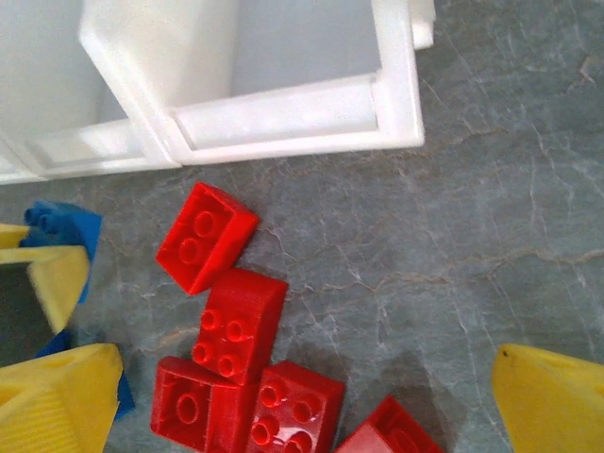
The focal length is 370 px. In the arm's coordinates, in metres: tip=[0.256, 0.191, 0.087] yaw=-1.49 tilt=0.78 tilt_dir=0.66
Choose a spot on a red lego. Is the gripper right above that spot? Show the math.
Red lego: pixel (210, 231)
Going straight down, the gripper lands at: (388, 332)
Error right in the image ≈ -0.079 m
Error up in the image ≈ 0.045 m
Image right, in the arm's axes = (cos(yaw), sin(yaw)) = (cos(-1.49), sin(-1.49)) = (0.081, -0.997)
Image up, in the arm's axes = (-sin(yaw), cos(yaw)) = (0.997, 0.081)
Move = error right × image right + error up × image up = -0.079 × (0.081, -0.997) + 0.045 × (0.997, 0.081) = (0.038, 0.082) m
Target = tip + move = (0.256, 0.191) + (0.038, 0.082) = (0.294, 0.273) m
Distance to move = √(0.038² + 0.082²) = 0.090 m
Lined up (within 0.02 m)? 0.090 ≥ 0.02, so no
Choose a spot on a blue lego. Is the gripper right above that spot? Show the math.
Blue lego: pixel (58, 224)
Going straight down, the gripper lands at: (388, 332)
Error right in the image ≈ -0.147 m
Error up in the image ≈ 0.050 m
Image right, in the arm's axes = (cos(yaw), sin(yaw)) = (cos(-1.49), sin(-1.49)) = (0.081, -0.997)
Image up, in the arm's axes = (-sin(yaw), cos(yaw)) = (0.997, 0.081)
Move = error right × image right + error up × image up = -0.147 × (0.081, -0.997) + 0.050 × (0.997, 0.081) = (0.038, 0.151) m
Target = tip + move = (0.256, 0.191) + (0.038, 0.151) = (0.294, 0.342) m
Distance to move = √(0.038² + 0.151²) = 0.156 m
Lined up (within 0.02 m)? 0.156 ≥ 0.02, so no
